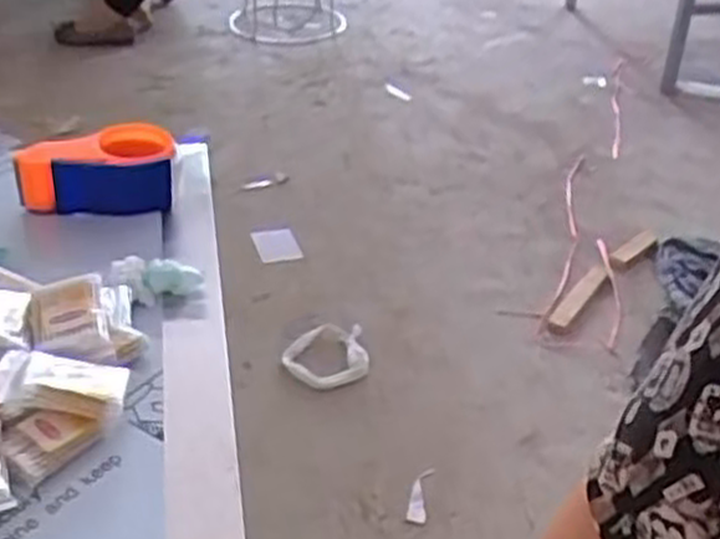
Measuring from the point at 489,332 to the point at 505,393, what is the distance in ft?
0.438

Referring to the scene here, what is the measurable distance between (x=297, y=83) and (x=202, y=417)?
2.055 metres

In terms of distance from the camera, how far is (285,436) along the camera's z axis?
1.328 m

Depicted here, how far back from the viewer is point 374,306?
5.308 feet

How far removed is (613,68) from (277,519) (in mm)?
1855

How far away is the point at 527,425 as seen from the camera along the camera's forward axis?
1392mm

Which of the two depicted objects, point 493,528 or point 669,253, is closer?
point 493,528

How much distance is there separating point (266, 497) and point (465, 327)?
1.658 ft

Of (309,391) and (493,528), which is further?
(309,391)

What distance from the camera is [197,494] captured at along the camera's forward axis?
0.649 meters

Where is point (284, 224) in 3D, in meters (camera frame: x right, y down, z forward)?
(-0.152, -0.091, 1.851)

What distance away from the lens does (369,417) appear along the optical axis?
1399 millimetres

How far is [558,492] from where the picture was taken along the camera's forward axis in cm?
130.0

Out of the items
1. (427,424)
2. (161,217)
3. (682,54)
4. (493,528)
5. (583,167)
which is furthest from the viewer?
(682,54)

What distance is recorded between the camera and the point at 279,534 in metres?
1.186

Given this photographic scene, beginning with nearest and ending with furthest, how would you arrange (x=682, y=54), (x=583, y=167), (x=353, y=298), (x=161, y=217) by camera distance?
(x=161, y=217), (x=353, y=298), (x=583, y=167), (x=682, y=54)

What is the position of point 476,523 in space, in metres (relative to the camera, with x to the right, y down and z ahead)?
(0.155, 0.338, 1.232)

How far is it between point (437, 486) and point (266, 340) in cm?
40.9

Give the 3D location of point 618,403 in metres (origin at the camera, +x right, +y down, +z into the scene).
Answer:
(0.403, 0.208, 1.445)

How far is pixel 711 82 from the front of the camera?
8.064 ft

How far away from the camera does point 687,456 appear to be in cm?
27.3

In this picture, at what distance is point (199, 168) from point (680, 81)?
69.43 inches
